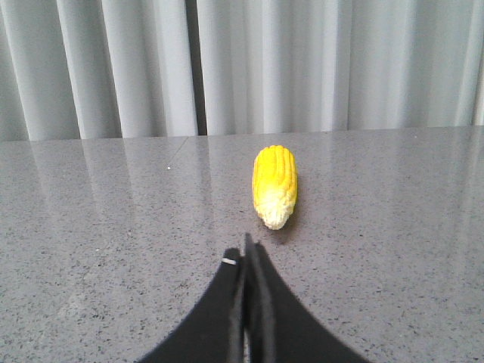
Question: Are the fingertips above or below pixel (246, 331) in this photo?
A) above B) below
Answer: A) above

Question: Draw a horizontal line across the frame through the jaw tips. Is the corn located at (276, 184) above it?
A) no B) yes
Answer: B) yes

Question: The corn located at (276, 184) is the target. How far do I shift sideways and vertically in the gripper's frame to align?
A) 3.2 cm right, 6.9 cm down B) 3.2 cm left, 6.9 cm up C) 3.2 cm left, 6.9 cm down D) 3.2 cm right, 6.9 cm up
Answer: A) 3.2 cm right, 6.9 cm down

